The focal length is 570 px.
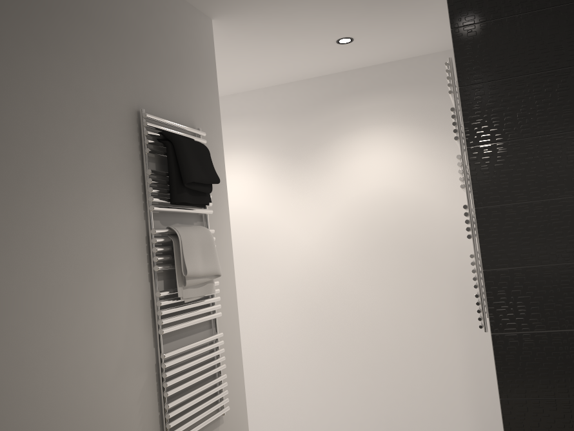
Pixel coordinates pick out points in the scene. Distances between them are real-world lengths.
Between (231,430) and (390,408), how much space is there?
1566 millimetres

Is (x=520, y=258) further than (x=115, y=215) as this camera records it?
Yes

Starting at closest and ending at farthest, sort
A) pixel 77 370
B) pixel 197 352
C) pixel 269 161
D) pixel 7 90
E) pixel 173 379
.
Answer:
pixel 7 90 → pixel 77 370 → pixel 173 379 → pixel 197 352 → pixel 269 161

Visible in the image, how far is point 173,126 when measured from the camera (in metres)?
2.39

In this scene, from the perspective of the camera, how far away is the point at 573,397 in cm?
241

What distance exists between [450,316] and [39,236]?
9.12ft

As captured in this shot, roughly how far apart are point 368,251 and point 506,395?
1583 mm

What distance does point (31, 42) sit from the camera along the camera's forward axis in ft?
5.72

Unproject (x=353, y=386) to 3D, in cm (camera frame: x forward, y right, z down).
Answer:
(395, 46, 117)

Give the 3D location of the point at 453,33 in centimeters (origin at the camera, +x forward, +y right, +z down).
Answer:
(261, 77, -85)

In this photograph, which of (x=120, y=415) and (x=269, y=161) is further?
(x=269, y=161)

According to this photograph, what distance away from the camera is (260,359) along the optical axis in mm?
4201

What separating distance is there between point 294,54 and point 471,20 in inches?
50.9

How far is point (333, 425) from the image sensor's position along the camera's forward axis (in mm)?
3996

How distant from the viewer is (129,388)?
2.01m

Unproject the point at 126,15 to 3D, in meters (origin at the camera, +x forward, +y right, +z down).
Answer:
(2.23, -0.63, -0.78)

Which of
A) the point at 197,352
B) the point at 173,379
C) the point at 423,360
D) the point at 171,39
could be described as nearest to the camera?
the point at 173,379

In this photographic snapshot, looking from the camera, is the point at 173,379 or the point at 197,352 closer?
the point at 173,379

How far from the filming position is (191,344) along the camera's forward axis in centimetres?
233

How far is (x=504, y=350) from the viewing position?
2.50 meters

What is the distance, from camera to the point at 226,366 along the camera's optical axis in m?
2.57

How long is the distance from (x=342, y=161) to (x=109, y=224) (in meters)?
2.30

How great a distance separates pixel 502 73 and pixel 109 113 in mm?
1696
